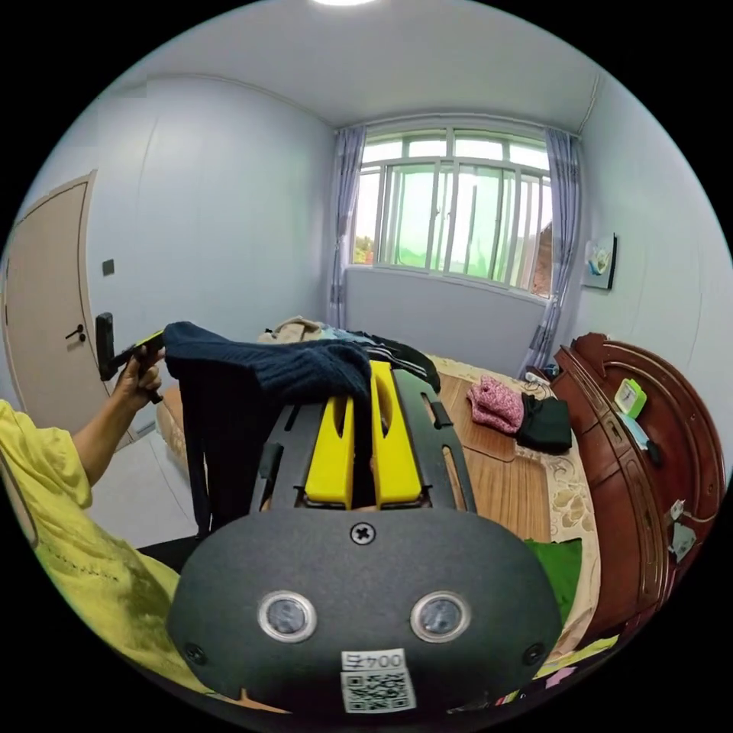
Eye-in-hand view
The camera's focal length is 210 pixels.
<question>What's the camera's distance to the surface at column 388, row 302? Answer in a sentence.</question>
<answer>The camera is separated from the surface at column 388, row 302 by 264.6cm.</answer>
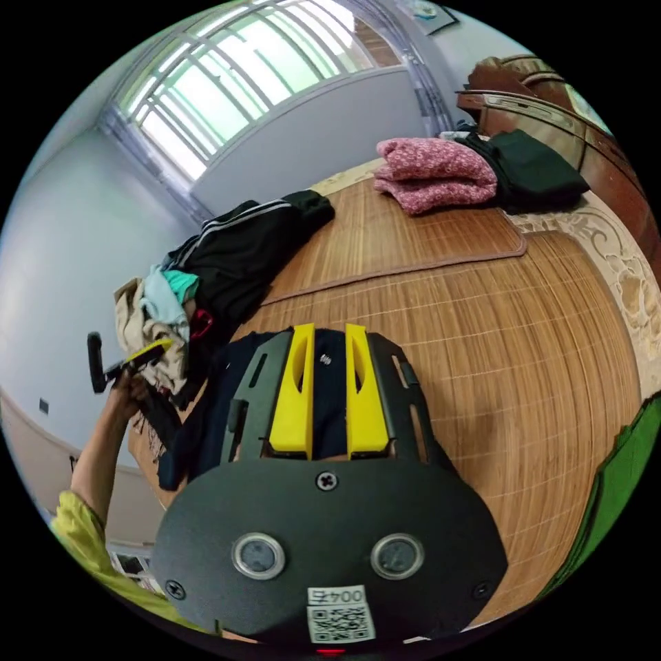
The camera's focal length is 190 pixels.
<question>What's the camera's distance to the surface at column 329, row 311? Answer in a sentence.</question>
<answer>The camera is separated from the surface at column 329, row 311 by 42.5cm.</answer>
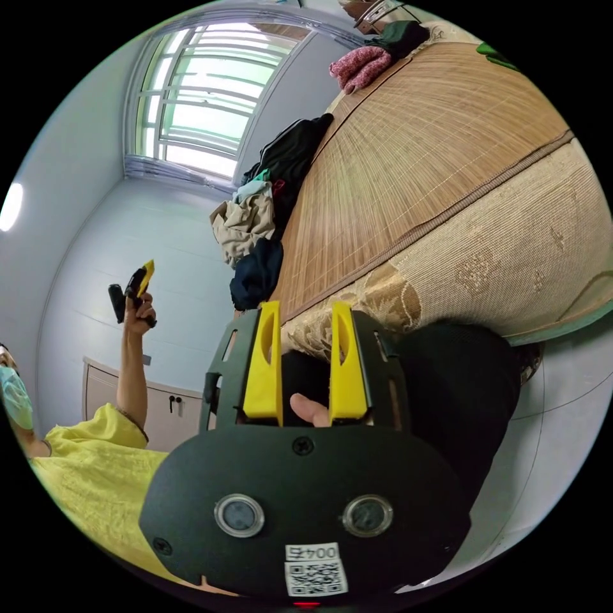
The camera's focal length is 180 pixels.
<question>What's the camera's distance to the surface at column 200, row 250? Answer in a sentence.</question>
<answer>The camera is separated from the surface at column 200, row 250 by 207.9cm.</answer>
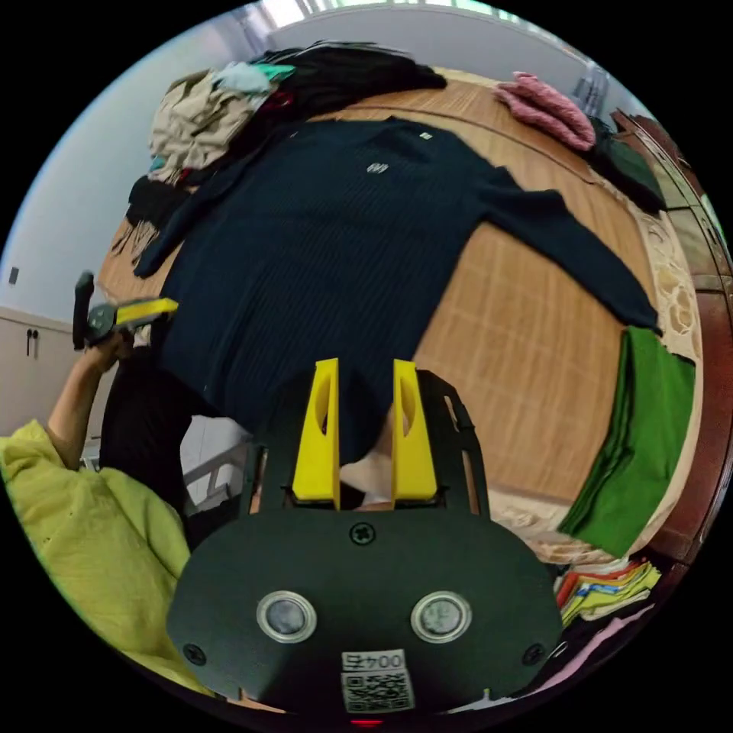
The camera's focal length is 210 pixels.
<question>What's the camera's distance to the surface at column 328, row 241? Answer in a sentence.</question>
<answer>The camera is separated from the surface at column 328, row 241 by 27.7cm.</answer>
